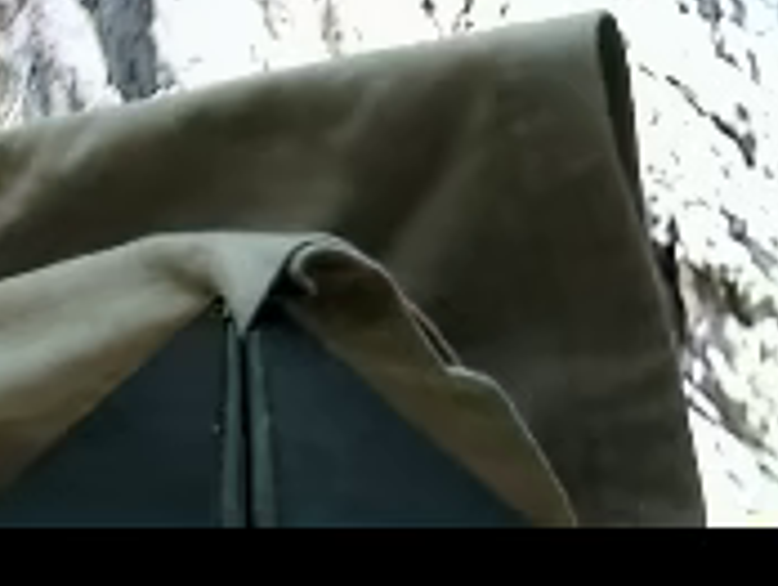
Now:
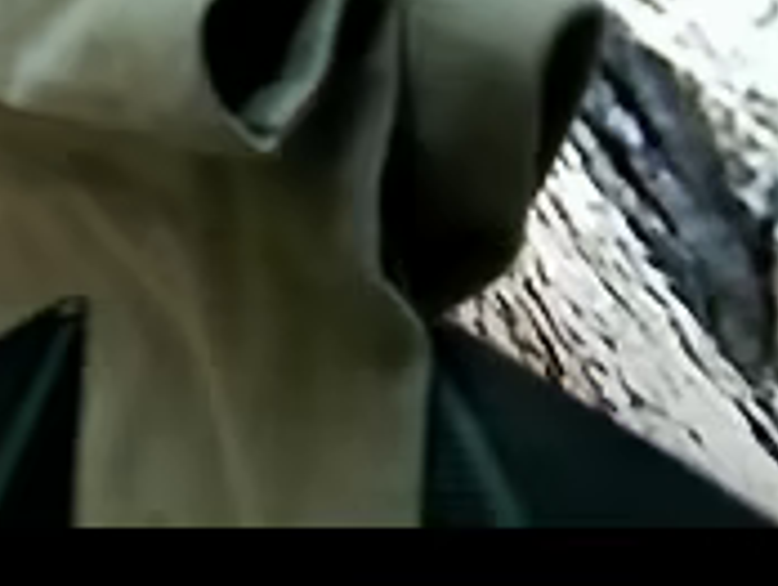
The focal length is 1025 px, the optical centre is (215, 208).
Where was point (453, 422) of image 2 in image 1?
on the gripper
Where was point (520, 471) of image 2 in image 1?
on the gripper
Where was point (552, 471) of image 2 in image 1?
on the gripper
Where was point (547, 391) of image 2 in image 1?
on the gripper
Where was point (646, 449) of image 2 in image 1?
on the gripper
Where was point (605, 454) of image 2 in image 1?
on the gripper
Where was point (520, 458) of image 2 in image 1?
on the gripper
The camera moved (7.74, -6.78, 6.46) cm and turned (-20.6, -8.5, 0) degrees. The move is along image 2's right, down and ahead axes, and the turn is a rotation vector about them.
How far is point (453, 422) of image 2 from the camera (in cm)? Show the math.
Same point in image 1: it moves with the camera, so can't triangulate
Estimated depth ≈ 13.5 cm
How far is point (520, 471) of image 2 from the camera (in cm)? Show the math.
Same point in image 1: it moves with the camera, so can't triangulate
Estimated depth ≈ 11.6 cm
